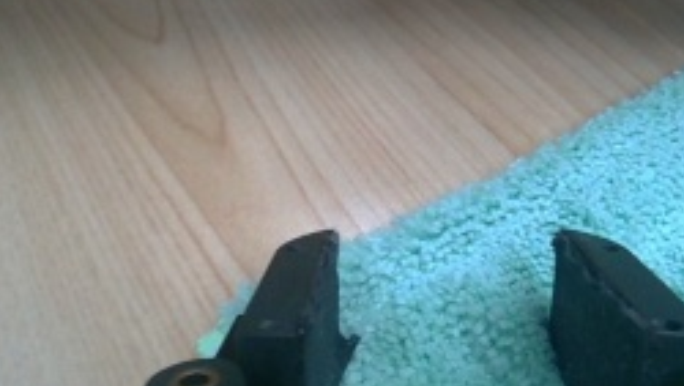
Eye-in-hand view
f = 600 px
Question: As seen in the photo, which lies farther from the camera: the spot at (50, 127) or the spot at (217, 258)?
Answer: the spot at (50, 127)

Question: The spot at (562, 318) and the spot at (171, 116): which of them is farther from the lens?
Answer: the spot at (171, 116)

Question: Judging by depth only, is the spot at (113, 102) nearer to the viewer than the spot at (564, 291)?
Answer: nope

